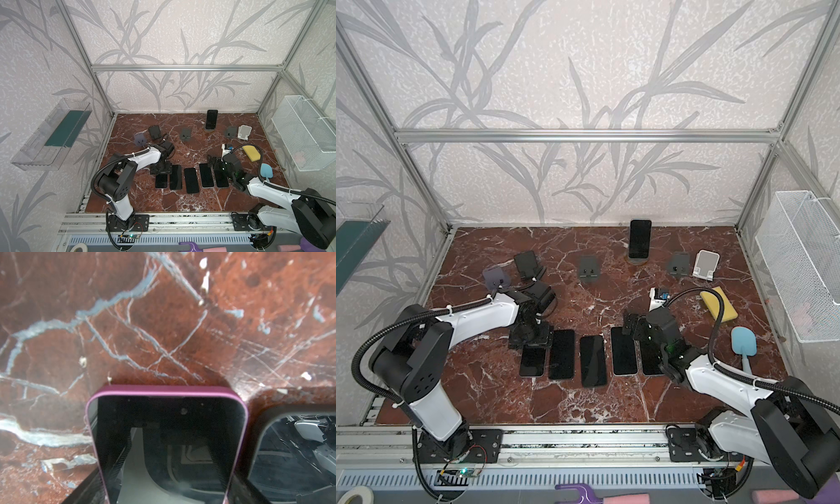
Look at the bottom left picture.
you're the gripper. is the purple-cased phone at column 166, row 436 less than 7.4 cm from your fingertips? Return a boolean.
true
